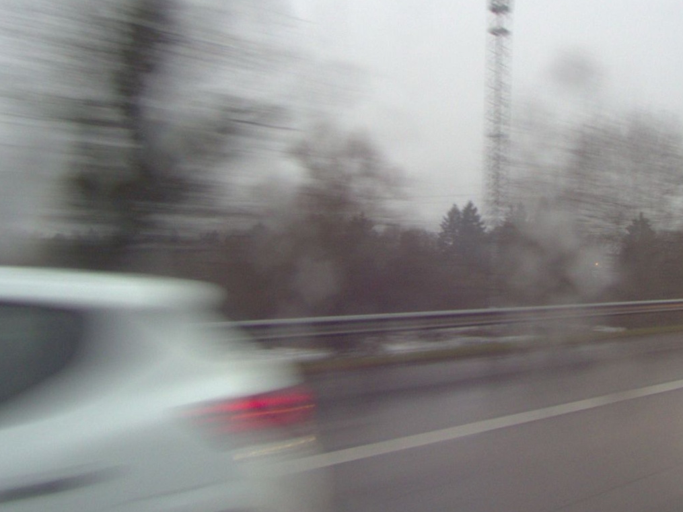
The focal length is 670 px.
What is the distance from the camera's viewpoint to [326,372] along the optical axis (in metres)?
9.55

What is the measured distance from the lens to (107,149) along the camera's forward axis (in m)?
12.8

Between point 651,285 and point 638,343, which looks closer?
point 638,343

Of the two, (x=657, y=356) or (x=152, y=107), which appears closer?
(x=657, y=356)

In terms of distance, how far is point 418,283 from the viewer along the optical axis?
16459 millimetres

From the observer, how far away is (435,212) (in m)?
17.3

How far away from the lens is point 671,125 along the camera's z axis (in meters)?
23.3

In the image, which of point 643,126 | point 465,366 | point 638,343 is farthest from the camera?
point 643,126

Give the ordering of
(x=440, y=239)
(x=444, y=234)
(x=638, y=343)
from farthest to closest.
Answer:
(x=444, y=234) > (x=440, y=239) > (x=638, y=343)

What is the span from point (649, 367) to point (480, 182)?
43.3 ft

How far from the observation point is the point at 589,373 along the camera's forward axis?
8984 millimetres

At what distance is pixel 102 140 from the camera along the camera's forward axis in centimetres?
1273

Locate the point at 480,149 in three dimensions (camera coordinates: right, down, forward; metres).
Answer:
(4.30, -3.16, 20.26)

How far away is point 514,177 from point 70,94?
12704 mm

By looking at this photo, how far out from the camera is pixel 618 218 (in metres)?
23.9

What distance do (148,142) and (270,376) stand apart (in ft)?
17.7

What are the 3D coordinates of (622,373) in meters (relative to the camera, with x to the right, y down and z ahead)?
(3.99, 1.61, 9.05)

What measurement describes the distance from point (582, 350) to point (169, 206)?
8.53m

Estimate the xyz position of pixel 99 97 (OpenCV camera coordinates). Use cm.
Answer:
(-401, -256, 1195)

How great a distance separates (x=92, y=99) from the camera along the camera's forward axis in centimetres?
1216

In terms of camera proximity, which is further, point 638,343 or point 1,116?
point 638,343

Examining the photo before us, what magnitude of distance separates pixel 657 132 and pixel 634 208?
280 centimetres

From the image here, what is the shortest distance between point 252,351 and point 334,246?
296 centimetres
